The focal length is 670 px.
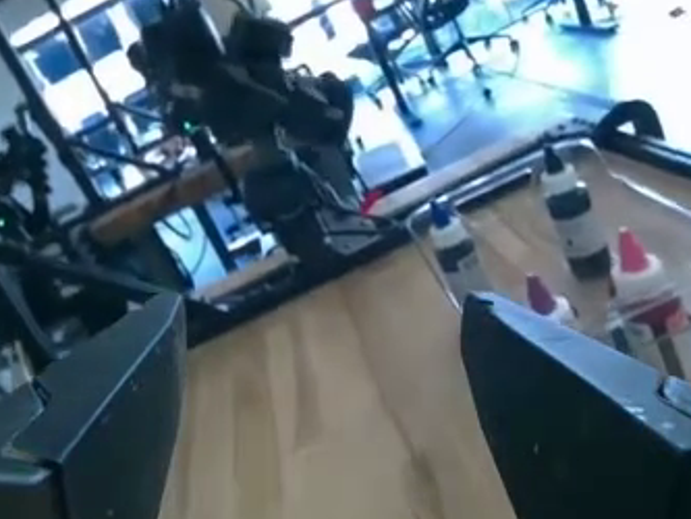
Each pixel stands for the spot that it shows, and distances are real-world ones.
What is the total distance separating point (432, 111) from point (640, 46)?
47.94 inches

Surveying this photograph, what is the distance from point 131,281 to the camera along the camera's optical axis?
815 millimetres

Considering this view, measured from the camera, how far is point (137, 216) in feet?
5.843

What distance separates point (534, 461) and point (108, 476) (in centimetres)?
5.3

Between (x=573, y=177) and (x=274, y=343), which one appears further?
(x=274, y=343)

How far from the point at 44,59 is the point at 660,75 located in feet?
10.639

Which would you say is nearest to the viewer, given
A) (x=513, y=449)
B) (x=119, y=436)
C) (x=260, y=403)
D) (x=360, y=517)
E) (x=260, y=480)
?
(x=119, y=436)

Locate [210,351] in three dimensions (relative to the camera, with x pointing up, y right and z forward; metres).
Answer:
(-0.107, -0.159, 0.788)

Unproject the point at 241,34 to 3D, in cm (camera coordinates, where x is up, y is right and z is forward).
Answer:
(20.5, -9.5, 59.8)

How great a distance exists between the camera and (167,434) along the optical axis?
9.3cm

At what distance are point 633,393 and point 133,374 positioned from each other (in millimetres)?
55

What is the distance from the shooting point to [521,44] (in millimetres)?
4834

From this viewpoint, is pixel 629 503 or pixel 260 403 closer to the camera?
pixel 629 503

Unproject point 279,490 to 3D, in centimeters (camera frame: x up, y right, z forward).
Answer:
(-17.6, -5.2, 52.6)

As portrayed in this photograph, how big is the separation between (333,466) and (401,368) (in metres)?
0.115

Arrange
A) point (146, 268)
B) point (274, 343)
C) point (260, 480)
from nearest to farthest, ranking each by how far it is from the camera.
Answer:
1. point (260, 480)
2. point (274, 343)
3. point (146, 268)

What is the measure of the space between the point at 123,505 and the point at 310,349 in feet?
2.056

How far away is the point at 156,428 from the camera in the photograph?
0.087 m

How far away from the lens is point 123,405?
72 mm

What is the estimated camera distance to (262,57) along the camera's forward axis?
61.2 centimetres

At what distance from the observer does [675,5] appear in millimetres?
4145

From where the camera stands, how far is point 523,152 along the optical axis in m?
0.890

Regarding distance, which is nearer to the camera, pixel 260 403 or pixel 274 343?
pixel 260 403
